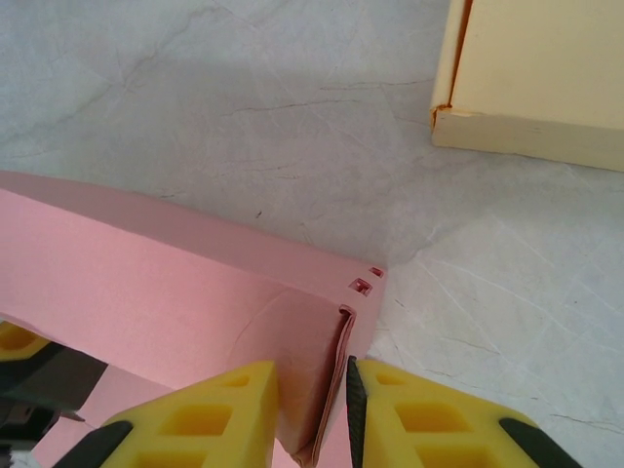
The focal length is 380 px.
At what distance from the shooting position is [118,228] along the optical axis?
10.5cm

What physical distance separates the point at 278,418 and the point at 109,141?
20.0 centimetres

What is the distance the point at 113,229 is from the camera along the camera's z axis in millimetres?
105

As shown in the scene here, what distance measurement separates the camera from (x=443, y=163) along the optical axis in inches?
6.82

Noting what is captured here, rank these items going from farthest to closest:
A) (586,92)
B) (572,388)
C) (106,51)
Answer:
(106,51) → (572,388) → (586,92)

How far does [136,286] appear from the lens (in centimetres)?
10.3

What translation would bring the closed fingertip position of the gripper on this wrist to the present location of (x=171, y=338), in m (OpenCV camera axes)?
(-0.037, -0.008, 0.008)

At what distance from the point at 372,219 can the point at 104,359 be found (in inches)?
4.86

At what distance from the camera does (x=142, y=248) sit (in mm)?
102

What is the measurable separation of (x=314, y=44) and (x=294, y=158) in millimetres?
57

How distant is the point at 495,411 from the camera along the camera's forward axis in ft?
0.210

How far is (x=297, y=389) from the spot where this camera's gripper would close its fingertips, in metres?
0.006

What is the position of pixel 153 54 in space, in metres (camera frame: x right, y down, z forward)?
(-0.087, -0.103, 0.216)

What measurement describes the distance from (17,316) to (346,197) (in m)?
0.136

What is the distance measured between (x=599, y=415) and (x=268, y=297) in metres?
0.157

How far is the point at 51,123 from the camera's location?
237mm

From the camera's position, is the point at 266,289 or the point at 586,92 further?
the point at 586,92

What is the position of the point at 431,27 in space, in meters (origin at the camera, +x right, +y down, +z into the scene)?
(0.057, -0.095, 0.174)

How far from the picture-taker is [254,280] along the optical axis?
0.302 ft

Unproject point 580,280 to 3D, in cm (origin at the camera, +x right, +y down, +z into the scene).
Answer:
(11.4, 1.9, 15.9)

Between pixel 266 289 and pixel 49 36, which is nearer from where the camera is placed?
pixel 266 289

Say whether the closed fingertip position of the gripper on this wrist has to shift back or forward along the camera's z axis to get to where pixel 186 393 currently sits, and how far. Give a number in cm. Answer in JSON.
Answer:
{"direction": "back", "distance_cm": 2.1}

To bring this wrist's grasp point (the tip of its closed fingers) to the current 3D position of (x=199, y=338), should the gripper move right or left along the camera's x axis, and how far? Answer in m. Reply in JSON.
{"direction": "left", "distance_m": 0.029}

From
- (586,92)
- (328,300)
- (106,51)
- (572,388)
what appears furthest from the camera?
(106,51)

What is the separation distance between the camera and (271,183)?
197 mm

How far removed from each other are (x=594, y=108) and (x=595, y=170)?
0.047 metres
